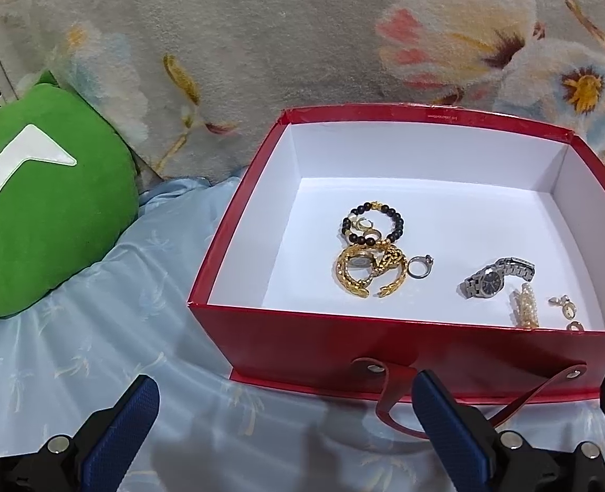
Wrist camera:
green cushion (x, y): x=19, y=214
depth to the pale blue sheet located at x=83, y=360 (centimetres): 23.1
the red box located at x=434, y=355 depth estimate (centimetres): 14.6
